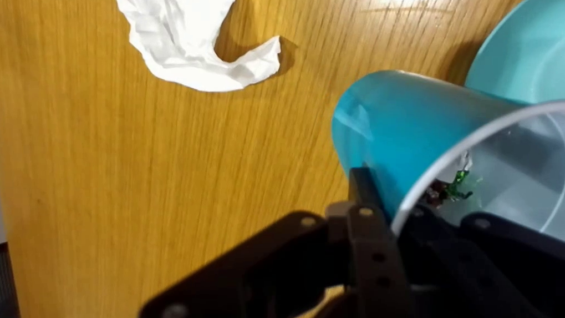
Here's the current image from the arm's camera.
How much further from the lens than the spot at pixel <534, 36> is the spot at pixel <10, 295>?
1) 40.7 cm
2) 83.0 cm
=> 2) 83.0 cm
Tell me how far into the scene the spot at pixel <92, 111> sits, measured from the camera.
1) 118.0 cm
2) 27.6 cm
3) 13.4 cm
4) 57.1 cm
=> 4) 57.1 cm
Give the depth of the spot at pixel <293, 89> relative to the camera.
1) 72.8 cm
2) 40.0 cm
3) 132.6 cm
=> 2) 40.0 cm
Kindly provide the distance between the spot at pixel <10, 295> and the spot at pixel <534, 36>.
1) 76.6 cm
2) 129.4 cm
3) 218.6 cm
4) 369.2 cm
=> 2) 129.4 cm
